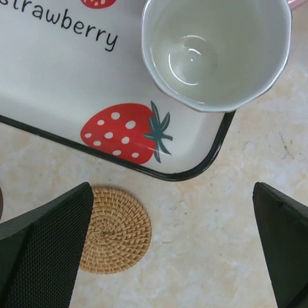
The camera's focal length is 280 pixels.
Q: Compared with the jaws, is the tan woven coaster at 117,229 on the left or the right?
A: left
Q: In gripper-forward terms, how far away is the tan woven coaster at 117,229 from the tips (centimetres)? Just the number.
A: 4.4
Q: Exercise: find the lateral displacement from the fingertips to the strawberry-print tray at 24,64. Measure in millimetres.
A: 137 to the left
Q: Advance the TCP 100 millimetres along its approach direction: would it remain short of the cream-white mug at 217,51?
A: yep
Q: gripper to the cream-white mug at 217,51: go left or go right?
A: right
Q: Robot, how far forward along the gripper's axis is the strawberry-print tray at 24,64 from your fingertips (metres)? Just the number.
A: 0.145
